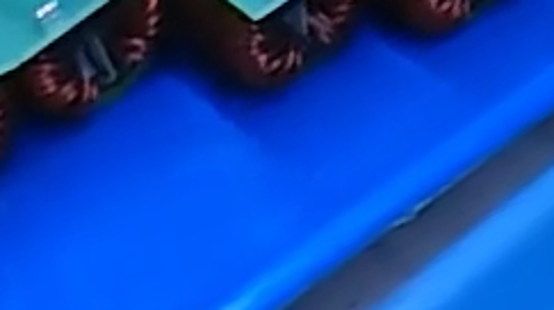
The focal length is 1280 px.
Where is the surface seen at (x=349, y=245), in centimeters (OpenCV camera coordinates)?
(1.7, 2.1, 29.4)

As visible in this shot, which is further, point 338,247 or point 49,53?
point 49,53

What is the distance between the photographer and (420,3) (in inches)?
14.30

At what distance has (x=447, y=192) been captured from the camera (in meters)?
0.304

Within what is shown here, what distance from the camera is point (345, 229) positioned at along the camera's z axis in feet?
0.967

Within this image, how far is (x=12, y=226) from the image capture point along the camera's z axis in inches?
13.61

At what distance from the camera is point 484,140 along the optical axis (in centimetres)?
31.0

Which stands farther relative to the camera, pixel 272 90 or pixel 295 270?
pixel 272 90

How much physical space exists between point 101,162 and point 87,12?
0.046m

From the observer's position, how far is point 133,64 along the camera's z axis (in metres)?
0.372

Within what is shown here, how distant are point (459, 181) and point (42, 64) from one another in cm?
11.4

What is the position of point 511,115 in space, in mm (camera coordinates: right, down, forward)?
(58, -10, 313)

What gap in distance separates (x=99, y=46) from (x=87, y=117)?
2.2 cm

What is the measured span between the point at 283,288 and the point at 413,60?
0.106 metres

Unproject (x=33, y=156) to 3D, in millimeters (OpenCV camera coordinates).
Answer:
(-67, 0, 361)

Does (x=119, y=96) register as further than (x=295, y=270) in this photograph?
Yes

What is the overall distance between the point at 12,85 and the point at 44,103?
1.6 centimetres

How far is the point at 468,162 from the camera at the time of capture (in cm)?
30.7

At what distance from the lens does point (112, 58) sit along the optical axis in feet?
1.195

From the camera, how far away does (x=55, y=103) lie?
35.4 centimetres
